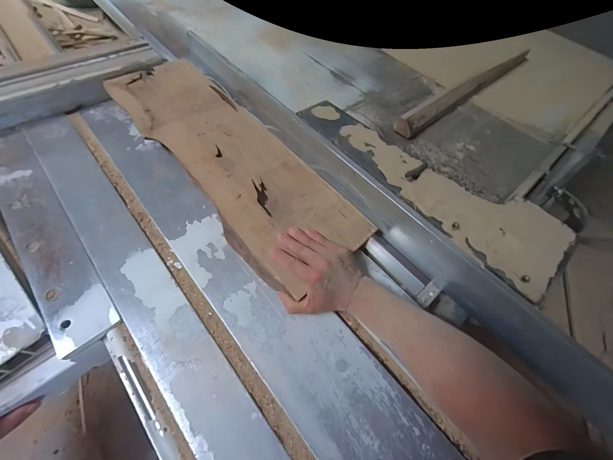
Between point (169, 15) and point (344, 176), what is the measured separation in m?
0.898

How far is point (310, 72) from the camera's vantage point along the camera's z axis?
74.7 centimetres

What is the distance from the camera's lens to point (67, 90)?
56.6 centimetres

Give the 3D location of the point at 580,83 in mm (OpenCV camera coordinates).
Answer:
(872, -467, 839)

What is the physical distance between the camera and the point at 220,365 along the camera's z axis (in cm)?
35.6

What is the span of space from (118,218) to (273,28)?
0.805m

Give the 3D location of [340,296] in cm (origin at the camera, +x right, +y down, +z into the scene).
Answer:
(4.9, 9.5, 37.7)

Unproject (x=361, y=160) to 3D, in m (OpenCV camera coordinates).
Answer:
(0.107, -0.135, 0.510)

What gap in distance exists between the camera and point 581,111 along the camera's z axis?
75.9 centimetres

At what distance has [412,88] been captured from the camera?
75.5 centimetres

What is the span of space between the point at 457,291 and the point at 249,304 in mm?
331

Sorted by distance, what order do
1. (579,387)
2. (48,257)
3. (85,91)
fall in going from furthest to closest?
(85,91), (48,257), (579,387)

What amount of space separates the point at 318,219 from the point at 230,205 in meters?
0.149

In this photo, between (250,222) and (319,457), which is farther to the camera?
(250,222)

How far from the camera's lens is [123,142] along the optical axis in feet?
1.817

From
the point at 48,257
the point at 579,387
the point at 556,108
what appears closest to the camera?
the point at 579,387

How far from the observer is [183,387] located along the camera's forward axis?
0.339 m

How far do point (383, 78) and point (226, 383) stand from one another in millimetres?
843

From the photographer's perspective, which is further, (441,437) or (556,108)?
(556,108)

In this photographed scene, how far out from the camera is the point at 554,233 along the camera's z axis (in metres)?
0.439

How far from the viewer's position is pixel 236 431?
1.055ft

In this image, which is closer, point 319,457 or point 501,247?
point 319,457

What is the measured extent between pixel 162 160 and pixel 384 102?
56.1cm
